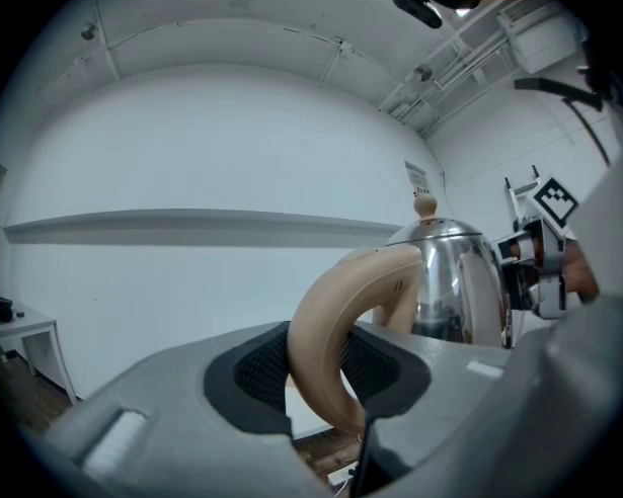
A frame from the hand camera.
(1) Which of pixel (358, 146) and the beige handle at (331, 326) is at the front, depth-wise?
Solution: beige handle at (331, 326)
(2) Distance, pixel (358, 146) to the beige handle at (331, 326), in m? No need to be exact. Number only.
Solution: 1.34
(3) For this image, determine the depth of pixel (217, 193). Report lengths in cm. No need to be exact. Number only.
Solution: 63
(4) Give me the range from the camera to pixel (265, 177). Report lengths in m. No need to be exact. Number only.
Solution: 0.73
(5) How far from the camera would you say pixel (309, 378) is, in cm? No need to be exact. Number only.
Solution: 8
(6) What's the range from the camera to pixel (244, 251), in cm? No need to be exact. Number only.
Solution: 80
